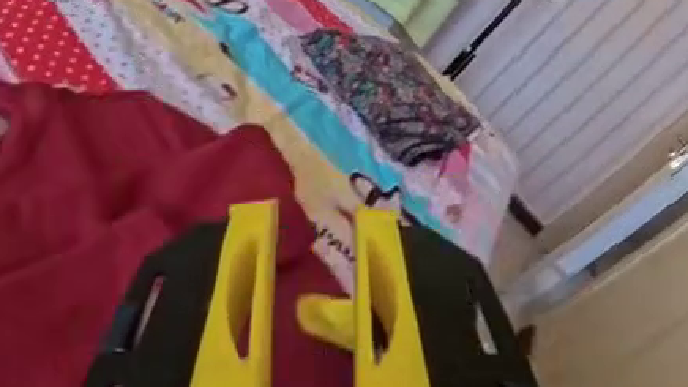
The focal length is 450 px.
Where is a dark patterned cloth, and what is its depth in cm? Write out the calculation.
Pixel: (395, 95)
Edges: (333, 31), (448, 152)
Size in the image = sqrt((448 - 333)^2 + (152 - 31)^2) = 167 px
Real size ≈ 36.8 cm
Depth = focal length * real size / size in the image = 450 * 36.8 / 167 = 99.2 cm
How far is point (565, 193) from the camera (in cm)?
295.0
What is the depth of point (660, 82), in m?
2.272
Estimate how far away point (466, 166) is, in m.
1.007
